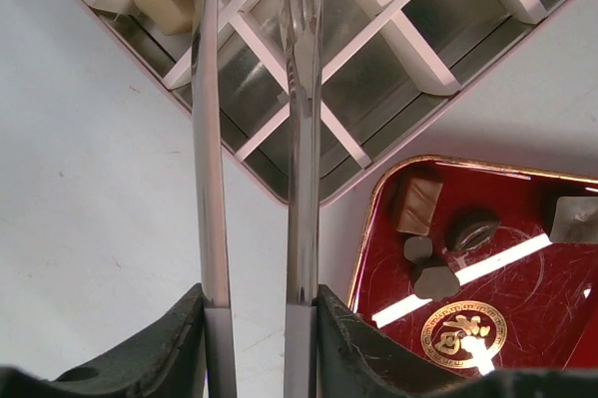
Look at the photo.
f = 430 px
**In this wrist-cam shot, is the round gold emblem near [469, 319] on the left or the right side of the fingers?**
From what I can see, right.

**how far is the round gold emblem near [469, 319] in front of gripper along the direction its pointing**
5.7 cm in the pointing direction.

